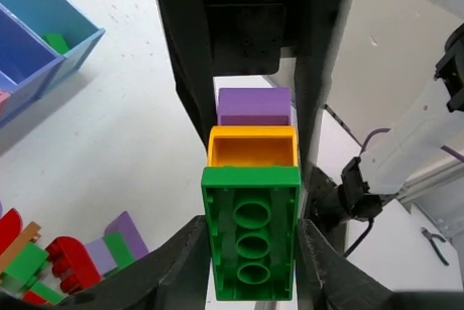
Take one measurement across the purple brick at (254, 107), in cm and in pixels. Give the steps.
Physical size: about 3.1 cm
Opposite edges: (218, 107), (290, 107)
Size in pixels = 290 - 218 = 72 px
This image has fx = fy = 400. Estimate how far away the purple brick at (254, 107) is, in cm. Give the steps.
Depth = focal length * physical size / size in pixels = 400 * 3.1 / 72 = 17.2 cm
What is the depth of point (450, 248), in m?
1.10
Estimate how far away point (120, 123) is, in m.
0.49
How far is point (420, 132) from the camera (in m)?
0.48
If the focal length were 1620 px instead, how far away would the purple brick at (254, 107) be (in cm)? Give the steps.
Depth = focal length * physical size / size in pixels = 1620 * 3.1 / 72 = 69.8 cm
